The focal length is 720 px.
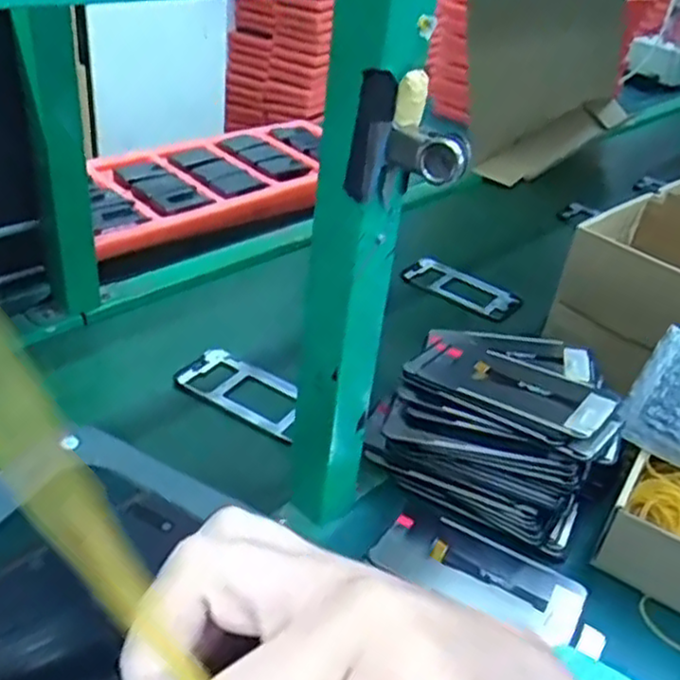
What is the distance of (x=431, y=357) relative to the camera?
0.651 metres

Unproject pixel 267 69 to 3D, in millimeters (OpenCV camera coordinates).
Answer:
(-256, -957, 2533)

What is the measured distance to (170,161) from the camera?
3.465 feet

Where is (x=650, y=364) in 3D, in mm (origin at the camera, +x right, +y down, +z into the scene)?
(263, 20, 607)

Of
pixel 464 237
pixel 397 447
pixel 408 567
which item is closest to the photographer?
pixel 408 567

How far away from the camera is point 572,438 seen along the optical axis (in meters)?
0.547

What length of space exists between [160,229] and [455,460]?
494mm

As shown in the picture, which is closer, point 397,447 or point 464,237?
point 397,447

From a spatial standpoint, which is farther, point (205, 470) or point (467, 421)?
point (205, 470)

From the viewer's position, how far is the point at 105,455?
10.29 inches

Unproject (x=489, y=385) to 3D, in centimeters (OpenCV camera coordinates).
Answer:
(12.5, 3.8, 59.9)

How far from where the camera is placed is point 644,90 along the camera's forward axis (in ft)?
7.309

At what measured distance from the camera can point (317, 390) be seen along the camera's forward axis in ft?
1.741

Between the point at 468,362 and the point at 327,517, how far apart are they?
18.2 centimetres

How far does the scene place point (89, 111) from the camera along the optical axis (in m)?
2.002

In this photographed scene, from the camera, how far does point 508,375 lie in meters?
0.621

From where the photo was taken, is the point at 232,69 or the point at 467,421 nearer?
the point at 467,421

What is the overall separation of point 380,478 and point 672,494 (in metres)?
0.240

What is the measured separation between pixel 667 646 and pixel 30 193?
75.5 centimetres

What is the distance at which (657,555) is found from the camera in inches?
21.72

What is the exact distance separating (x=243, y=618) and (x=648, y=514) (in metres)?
0.489

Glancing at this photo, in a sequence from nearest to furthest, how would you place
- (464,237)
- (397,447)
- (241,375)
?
1. (397,447)
2. (241,375)
3. (464,237)

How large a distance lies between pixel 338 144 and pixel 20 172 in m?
0.506
